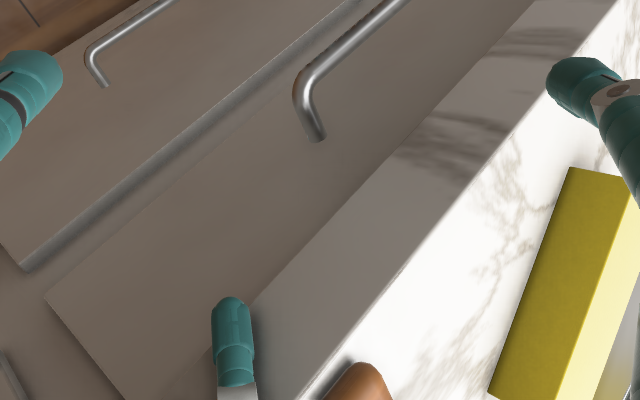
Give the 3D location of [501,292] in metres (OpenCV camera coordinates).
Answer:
(0.097, 0.050, 0.268)

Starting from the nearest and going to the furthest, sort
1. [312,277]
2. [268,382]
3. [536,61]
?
[268,382] < [312,277] < [536,61]

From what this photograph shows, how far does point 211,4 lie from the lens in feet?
2.370

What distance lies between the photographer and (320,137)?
0.967 ft

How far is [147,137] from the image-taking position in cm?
46.3

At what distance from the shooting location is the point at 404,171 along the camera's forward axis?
0.775ft

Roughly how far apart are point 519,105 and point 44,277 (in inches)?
13.68

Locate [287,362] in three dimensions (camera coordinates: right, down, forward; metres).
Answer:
(-0.012, 0.059, 0.181)

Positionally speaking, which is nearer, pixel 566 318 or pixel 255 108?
pixel 566 318

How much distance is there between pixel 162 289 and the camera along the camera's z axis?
297mm

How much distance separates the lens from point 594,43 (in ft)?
0.882

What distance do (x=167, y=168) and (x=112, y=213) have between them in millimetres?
59

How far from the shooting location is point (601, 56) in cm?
28.1

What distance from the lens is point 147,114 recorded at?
0.504 metres

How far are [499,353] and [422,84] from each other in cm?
18.9

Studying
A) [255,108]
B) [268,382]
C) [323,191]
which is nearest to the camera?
[268,382]

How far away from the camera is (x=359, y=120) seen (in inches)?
13.97

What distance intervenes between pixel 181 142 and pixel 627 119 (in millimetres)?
390

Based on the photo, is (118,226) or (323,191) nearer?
(323,191)

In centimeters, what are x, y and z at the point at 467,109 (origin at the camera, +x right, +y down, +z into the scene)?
(7.5, -4.6, 25.4)

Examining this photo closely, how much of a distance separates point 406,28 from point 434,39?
4.2 cm

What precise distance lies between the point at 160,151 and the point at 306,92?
0.206m

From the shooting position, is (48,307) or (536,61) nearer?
(536,61)
